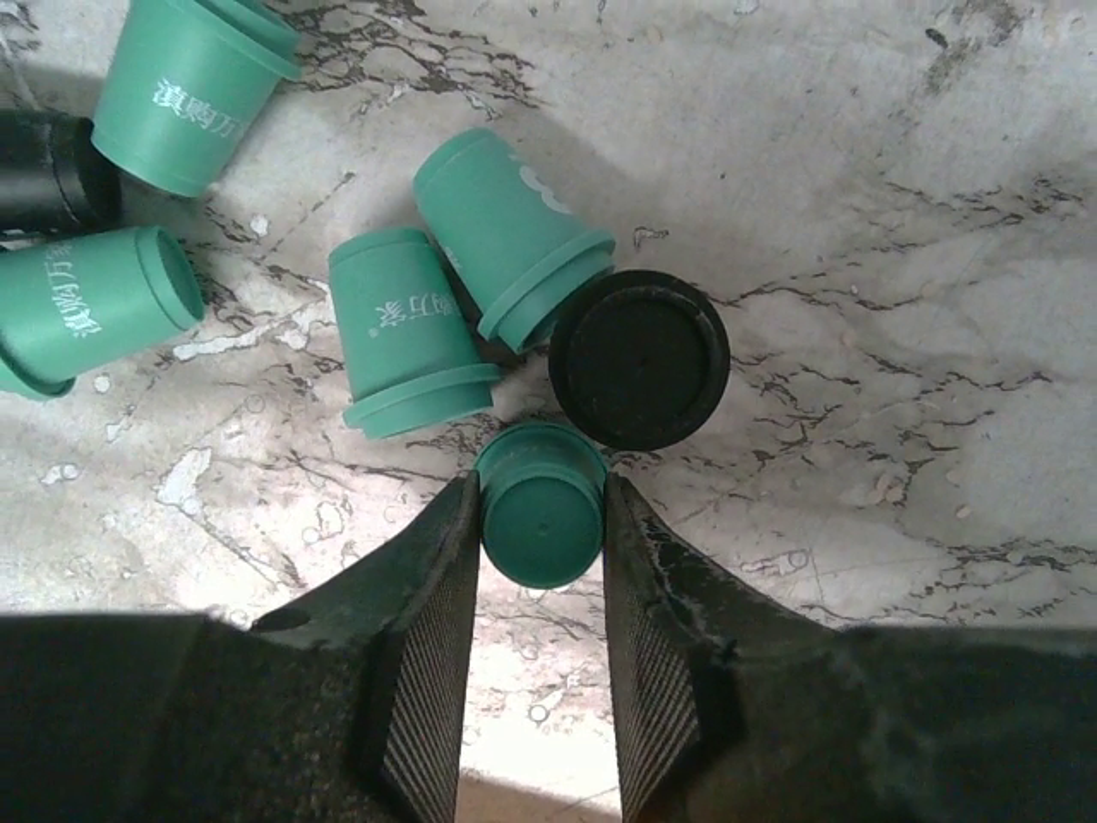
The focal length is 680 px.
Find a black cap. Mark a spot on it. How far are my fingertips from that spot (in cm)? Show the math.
Where the fingertips would meet: pixel (526, 497), depth: about 14.9 cm
Black cap: pixel (641, 352), depth: about 13.1 cm
Ahead = object depth - fingertip depth = 13.1 - 14.9 = -1.8 cm
Right of the fingertips: about 2.3 cm
Down from the fingertips: about -3.0 cm
Distance = sqrt(ahead^2 + right^2 + down^2) = sqrt((-1.8)^2 + 2.3^2 + (-3.0)^2) = 4.2 cm
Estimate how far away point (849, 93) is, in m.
0.17
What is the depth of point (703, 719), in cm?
5.1
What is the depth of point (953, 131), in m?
0.17
